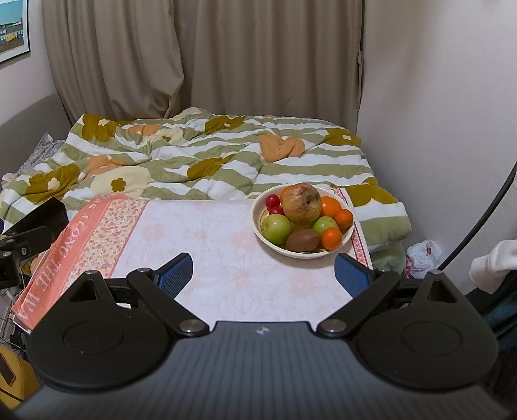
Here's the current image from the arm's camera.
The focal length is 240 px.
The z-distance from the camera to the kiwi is 15 inches.
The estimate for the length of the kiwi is 2 inches.
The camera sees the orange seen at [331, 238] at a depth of 15 inches.
